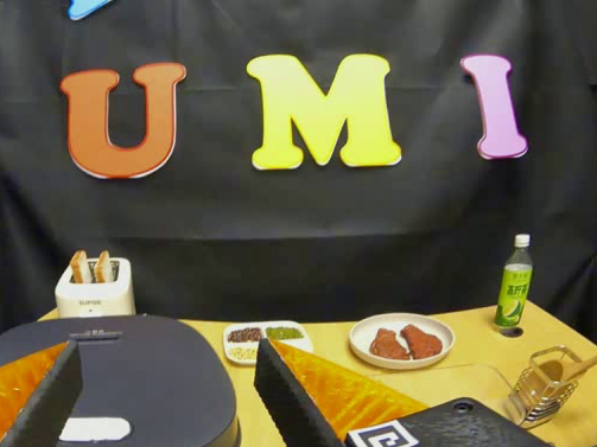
Which is closer to where the photo was taken from, the spot at (x=294, y=331) or the white toaster at (x=94, y=293)? Answer: the white toaster at (x=94, y=293)
Range to the small divided dish at (x=251, y=334)? Answer: ~68.7 cm
farther from camera: the spot at (x=38, y=187) or the spot at (x=124, y=264)? Answer: the spot at (x=38, y=187)
I'd like the distance from the camera to the spot at (x=370, y=308). Answer: ~90.8 cm
How far from the camera would you say the spot at (x=436, y=231) is? Answer: ~89.1 cm
i need the depth for the spot at (x=88, y=171) Answer: ~76.3 cm
Give the 3D distance separating the white toaster at (x=94, y=293) and the spot at (x=334, y=420). Answer: ~50.3 cm
distance camera the spot at (x=334, y=420) Answer: ~9.8 cm
